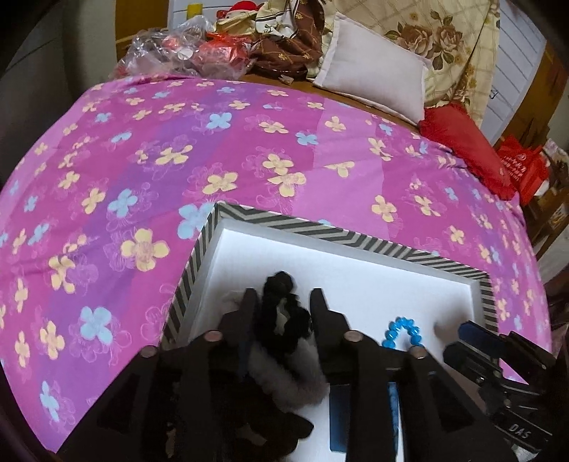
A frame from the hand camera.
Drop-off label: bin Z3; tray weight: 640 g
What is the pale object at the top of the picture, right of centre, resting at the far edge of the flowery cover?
It is a white pillow or cushion.

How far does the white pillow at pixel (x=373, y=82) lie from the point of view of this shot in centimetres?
Roughly 52.3 cm.

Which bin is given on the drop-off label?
Bin Z3

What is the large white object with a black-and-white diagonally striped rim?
It is a shallow tray or open box.

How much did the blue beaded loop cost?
The photo doesn't show its price, so I can't tell.

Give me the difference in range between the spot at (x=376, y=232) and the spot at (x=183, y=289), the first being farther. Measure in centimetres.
Roughly 10.3 cm.

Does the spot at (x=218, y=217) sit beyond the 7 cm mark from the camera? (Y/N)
Y.

